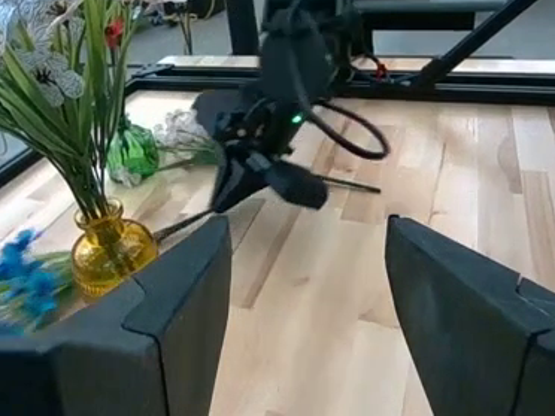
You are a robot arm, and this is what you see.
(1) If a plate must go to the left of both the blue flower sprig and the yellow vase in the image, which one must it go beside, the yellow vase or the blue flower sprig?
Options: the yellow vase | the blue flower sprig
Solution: the blue flower sprig
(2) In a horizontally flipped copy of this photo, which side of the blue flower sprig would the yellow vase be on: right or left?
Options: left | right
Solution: left
